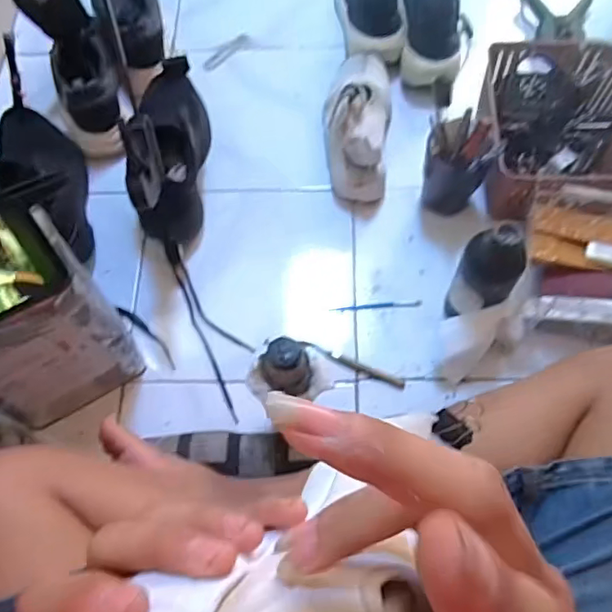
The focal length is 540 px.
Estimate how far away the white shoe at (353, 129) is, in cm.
80.1
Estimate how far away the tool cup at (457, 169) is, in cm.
72.5
